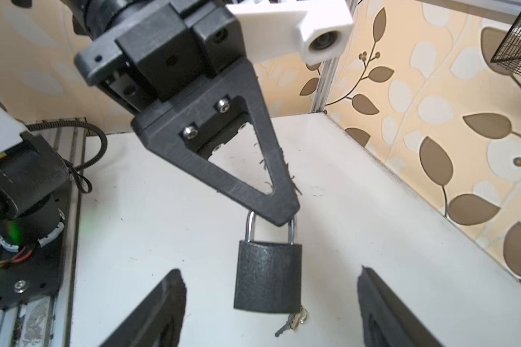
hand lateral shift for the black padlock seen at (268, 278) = Left: 0.1 cm.
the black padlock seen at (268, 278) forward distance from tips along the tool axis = 1.5 cm.
